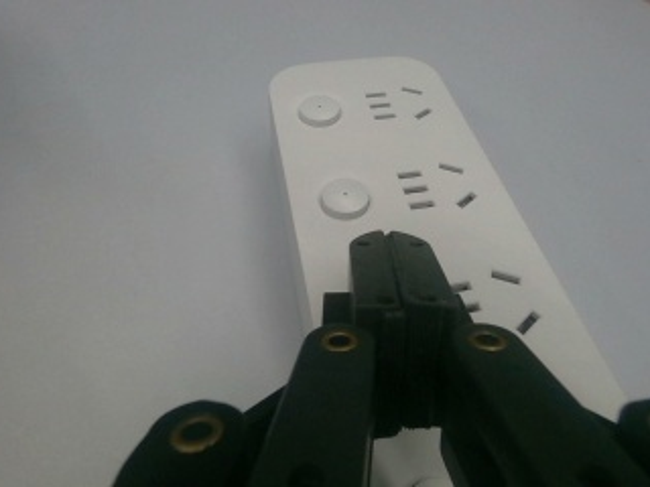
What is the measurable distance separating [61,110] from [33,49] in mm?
59

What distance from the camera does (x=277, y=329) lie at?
142mm

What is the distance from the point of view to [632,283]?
0.504ft

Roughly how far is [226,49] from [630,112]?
20.7 cm

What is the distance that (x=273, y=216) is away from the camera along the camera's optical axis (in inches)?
6.66

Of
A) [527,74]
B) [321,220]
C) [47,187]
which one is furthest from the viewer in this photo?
[527,74]

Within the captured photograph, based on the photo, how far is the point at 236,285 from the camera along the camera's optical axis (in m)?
0.15

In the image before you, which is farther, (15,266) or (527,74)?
(527,74)

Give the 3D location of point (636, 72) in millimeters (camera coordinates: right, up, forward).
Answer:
(166, 91, 229)

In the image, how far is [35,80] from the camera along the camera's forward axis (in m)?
0.22

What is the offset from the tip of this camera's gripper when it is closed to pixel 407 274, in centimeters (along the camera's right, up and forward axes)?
(0.4, 0.3, -3.1)

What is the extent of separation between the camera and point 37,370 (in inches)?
5.24

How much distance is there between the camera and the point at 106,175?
18.1 cm

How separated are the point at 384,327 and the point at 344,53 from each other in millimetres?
199

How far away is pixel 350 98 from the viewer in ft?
0.52

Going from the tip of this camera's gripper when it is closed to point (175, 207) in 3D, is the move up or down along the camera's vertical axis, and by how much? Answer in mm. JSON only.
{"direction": "up", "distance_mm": 22}

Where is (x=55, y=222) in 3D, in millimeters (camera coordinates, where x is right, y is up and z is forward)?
(-101, 8, 166)

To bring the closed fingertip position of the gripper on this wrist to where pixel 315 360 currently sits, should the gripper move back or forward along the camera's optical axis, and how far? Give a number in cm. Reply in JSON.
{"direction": "back", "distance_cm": 4.6}

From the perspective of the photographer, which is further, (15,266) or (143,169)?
(143,169)

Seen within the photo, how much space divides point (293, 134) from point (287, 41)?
0.394 feet

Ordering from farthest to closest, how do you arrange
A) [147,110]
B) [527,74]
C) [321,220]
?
[527,74] > [147,110] > [321,220]

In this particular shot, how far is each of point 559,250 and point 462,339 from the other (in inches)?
4.45

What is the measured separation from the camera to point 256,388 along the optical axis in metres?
0.13

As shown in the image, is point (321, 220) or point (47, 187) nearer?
point (321, 220)

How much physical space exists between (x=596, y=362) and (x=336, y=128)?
101mm

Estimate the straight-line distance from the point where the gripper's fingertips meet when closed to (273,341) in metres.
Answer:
0.04

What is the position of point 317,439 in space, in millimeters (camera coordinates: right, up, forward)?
(-1, -23, 52)
